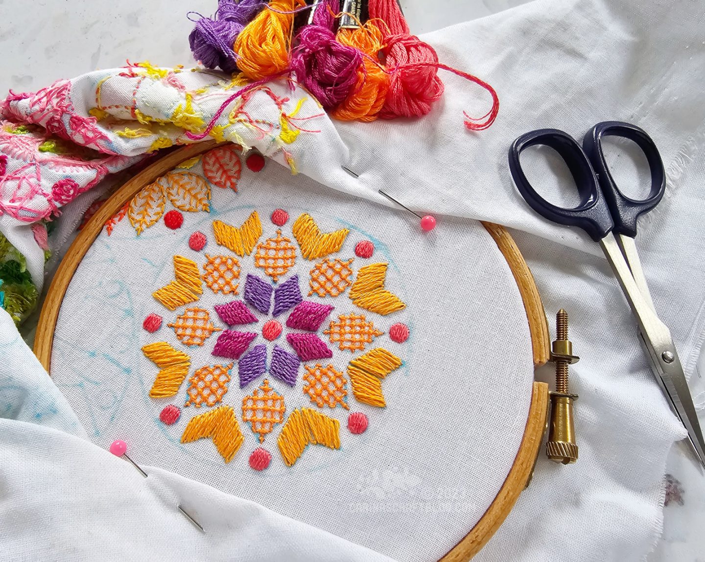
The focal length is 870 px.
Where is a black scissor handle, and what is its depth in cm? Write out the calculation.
Location: (608, 183)
Edge pixels: (610, 121), (636, 234)
Size in pixels = √((636 - 610)² + (234 - 121)²) = 116 px
Real size ≈ 3.4 cm
Distance from the camera = focal length × real size / size in pixels = 870 × 3.4 / 116 = 25.5 cm
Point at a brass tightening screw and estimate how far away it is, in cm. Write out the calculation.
Location: (561, 398)
Edge pixels: (561, 308), (562, 463)
Size in pixels = √((562 - 561)² + (463 - 308)²) = 155 px
Real size ≈ 4.3 cm
Distance from the camera = focal length × real size / size in pixels = 870 × 4.3 / 155 = 24.1 cm
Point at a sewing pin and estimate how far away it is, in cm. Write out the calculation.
Location: (122, 452)
Edge pixels: (112, 442), (203, 531)
Size in pixels = √((203 - 112)² + (531 - 442)²) = 127 px
Real size ≈ 3.4 cm
Distance from the camera = focal length × real size / size in pixels = 870 × 3.4 / 127 = 23.3 cm
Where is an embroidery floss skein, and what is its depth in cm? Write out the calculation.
Location: (366, 75)
Edge pixels: (362, 121), (366, 22)
Size in pixels = √((366 - 362)² + (121 - 22)²) = 99 px
Real size ≈ 2.9 cm
Distance from the camera = focal length × real size / size in pixels = 870 × 2.9 / 99 = 25.5 cm
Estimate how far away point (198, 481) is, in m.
0.231
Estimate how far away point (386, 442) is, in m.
0.233
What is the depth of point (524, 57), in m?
0.267
